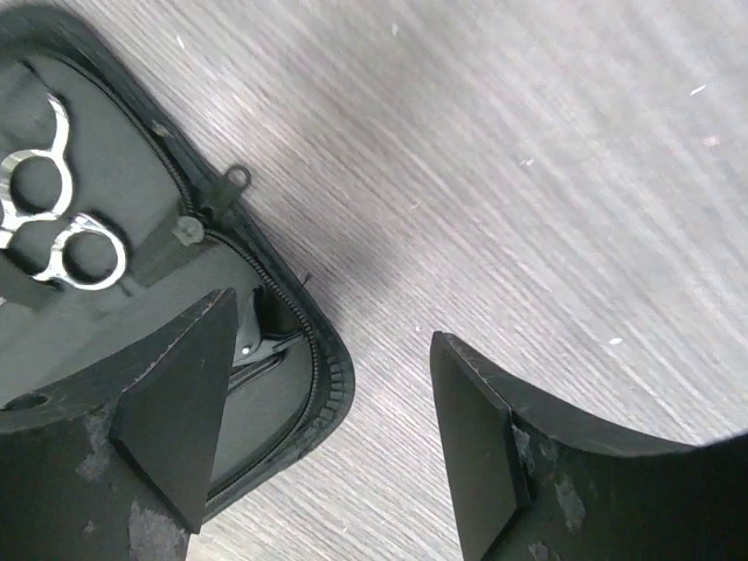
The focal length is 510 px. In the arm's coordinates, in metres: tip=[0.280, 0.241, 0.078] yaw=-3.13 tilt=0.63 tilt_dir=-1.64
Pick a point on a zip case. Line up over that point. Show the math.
Zip case: pixel (46, 224)
Where the gripper would land: (323, 283)
Offset right in the image ≈ -0.106 m
Offset up in the image ≈ 0.026 m
Image right, in the arm's axes = (cos(yaw), sin(yaw)) = (cos(-3.13), sin(-3.13)) = (-1.000, -0.012)
Image up, in the arm's axes = (-sin(yaw), cos(yaw)) = (0.012, -1.000)
Move = offset right × image right + offset up × image up = -0.106 × (-1.000, -0.012) + 0.026 × (0.012, -1.000) = (0.106, -0.025) m
Goal = tip + move = (0.280, 0.241) + (0.106, -0.025) = (0.386, 0.216) m
Length of the move = √(0.106² + (-0.025)²) = 0.109 m
Lined up before the move (within 0.02 m)? 0.109 ≥ 0.02, so no
